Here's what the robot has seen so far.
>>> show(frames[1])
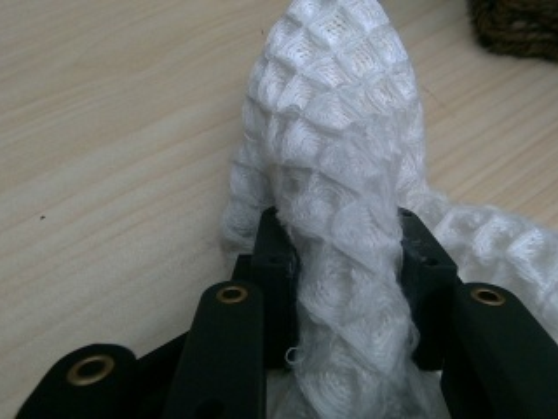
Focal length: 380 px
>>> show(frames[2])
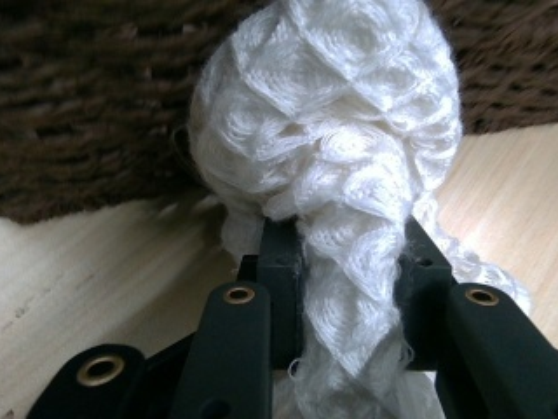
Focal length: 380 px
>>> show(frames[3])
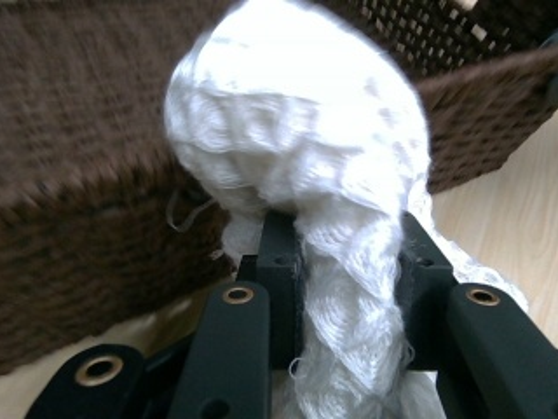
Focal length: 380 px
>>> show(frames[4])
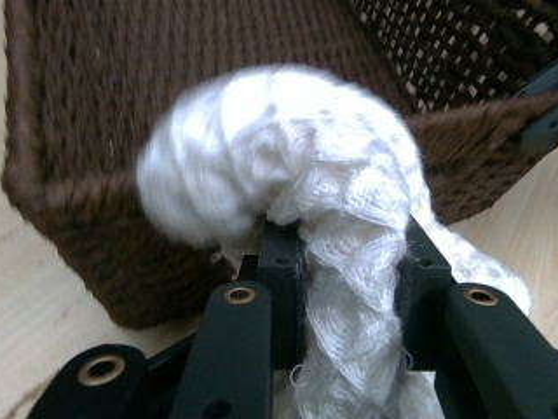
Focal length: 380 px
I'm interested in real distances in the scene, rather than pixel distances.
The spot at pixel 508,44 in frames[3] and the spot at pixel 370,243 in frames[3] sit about 0.25 metres from each other.
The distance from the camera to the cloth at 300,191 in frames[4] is 0.08 metres.
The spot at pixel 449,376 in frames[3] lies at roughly 0.07 metres from the camera.
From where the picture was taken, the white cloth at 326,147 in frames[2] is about 0.07 metres away.
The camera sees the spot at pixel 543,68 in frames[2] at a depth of 0.12 metres.
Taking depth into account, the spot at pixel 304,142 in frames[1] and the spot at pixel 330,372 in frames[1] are 0.05 metres apart.
